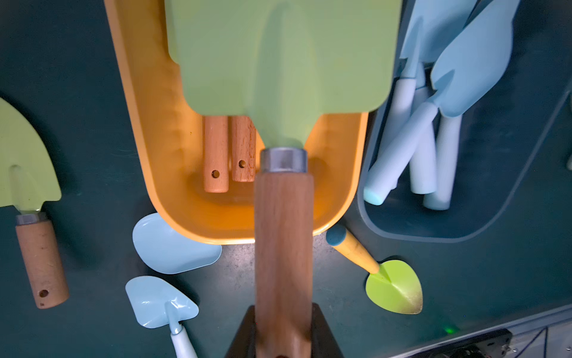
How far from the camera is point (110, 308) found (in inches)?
10.11

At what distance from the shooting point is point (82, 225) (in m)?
0.22

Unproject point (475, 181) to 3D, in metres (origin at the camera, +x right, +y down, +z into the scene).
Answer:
(0.216, -0.008, 0.224)

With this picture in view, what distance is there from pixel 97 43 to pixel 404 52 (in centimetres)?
26.7

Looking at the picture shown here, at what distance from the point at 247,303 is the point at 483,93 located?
35.6 cm

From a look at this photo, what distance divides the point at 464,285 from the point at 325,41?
17.54 inches

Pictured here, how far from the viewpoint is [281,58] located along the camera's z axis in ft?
0.22

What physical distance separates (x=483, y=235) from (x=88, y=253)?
0.53 meters

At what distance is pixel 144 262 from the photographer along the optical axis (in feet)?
0.80

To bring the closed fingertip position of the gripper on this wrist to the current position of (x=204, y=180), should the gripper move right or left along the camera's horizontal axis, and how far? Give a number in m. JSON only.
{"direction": "left", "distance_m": 0.072}

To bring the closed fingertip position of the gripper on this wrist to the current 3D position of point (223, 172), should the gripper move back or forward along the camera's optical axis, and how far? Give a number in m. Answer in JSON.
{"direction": "forward", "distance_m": 0.088}

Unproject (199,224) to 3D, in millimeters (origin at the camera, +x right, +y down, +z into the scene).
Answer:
(-74, 30, 179)

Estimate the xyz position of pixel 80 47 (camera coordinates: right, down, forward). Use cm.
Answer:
(-16.9, -11.1, 16.8)

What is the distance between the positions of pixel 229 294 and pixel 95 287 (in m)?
0.16

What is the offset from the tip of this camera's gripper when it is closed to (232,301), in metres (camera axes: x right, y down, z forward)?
(-0.070, 0.097, 0.185)

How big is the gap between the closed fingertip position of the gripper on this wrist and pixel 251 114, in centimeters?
8.0

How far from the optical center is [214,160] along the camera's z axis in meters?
0.18

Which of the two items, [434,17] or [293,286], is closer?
[293,286]

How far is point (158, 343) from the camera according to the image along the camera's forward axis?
0.947ft

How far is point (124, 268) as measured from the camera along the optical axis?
241mm

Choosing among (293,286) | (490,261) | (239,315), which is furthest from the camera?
(490,261)

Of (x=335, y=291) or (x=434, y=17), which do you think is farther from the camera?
(x=335, y=291)

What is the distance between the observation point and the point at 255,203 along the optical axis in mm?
75

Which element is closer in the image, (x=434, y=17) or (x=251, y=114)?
(x=251, y=114)

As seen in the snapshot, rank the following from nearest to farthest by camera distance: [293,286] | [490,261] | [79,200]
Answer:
[293,286] < [79,200] < [490,261]

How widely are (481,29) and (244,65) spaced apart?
22.7 cm

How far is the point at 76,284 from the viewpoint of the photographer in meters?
0.24
